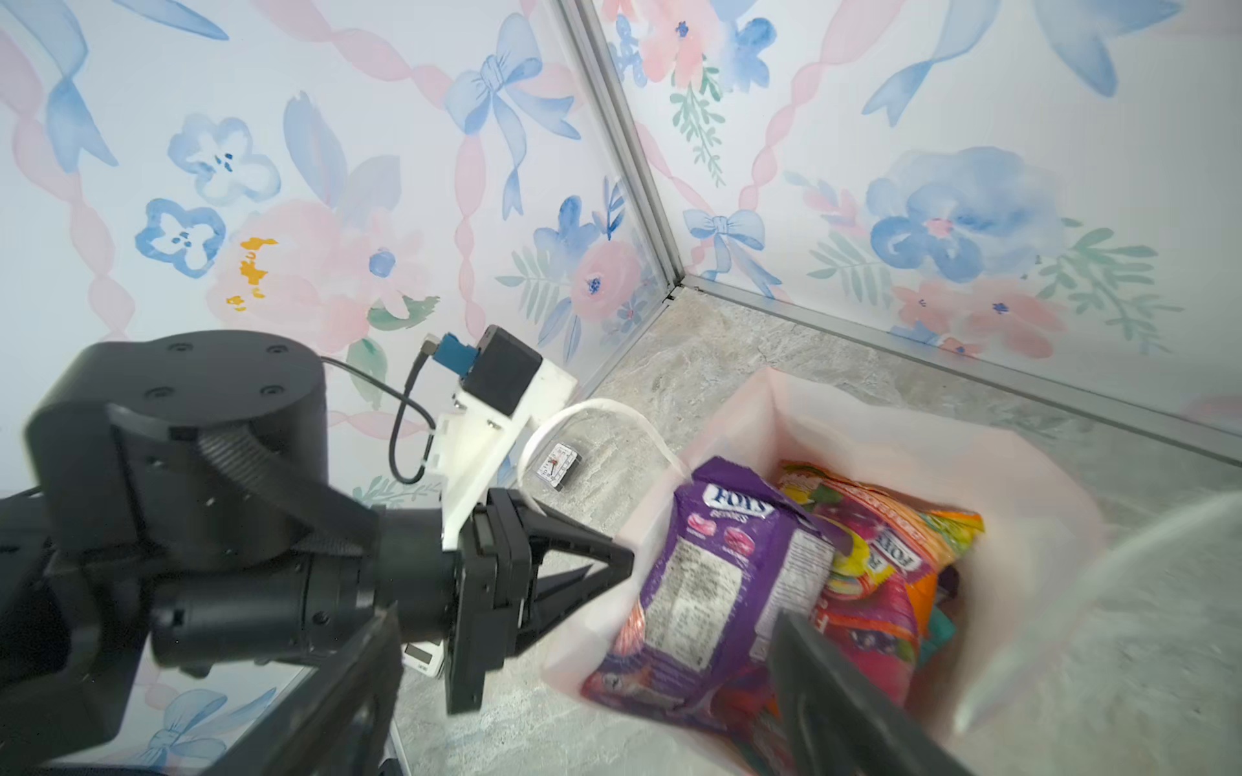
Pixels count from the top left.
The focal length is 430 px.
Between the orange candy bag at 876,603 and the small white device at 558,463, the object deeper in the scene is the small white device.
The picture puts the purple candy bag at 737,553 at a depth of 0.242 metres.
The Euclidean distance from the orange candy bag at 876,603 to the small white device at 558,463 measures 0.422 metres.
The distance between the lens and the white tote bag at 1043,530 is 0.197 metres.
